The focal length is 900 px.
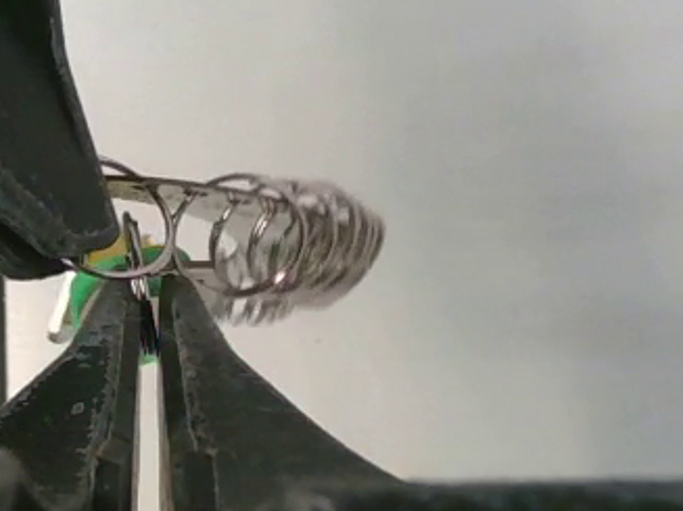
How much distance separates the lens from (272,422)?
89mm

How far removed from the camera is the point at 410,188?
40.8 centimetres

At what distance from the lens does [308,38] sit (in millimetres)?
428

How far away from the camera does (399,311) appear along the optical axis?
1.285 ft

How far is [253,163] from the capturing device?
0.41 meters

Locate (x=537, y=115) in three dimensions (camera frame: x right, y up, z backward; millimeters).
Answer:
(85, 63, -422)

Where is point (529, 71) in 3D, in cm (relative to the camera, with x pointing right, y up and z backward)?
(8.3, 8.4, -42.8)

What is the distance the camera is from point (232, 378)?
99 mm

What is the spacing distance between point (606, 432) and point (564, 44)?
0.569ft

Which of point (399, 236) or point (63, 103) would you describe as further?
point (399, 236)

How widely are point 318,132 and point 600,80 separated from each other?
12.8 centimetres

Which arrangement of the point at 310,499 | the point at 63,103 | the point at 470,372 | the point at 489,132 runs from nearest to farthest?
the point at 310,499
the point at 63,103
the point at 470,372
the point at 489,132

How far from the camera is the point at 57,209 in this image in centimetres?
11.5

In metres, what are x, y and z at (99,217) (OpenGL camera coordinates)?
(-0.034, 0.005, -0.122)

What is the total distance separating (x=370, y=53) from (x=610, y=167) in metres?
0.12

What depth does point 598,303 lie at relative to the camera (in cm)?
39.8

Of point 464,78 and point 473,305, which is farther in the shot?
point 464,78

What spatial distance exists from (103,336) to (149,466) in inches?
1.45

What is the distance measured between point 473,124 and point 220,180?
4.57 inches

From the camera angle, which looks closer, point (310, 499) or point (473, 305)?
point (310, 499)

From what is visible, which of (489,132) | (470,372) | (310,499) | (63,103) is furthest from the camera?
(489,132)

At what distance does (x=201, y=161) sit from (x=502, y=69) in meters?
0.14

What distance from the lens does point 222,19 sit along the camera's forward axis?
428 millimetres
